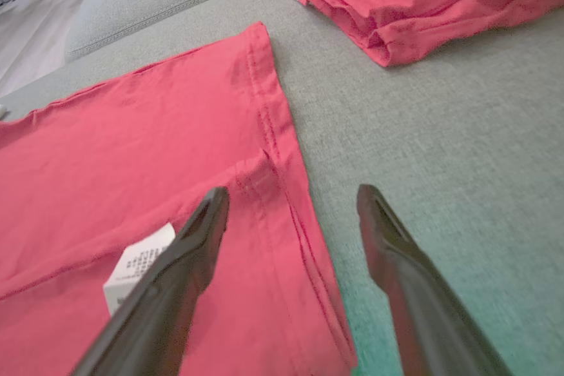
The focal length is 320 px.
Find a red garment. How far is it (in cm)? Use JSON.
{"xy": [7, 227], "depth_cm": 19.1}
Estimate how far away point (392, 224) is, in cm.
8.6
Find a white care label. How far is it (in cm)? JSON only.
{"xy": [142, 253], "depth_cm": 13.9}
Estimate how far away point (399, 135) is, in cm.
15.9
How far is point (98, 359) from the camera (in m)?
0.055
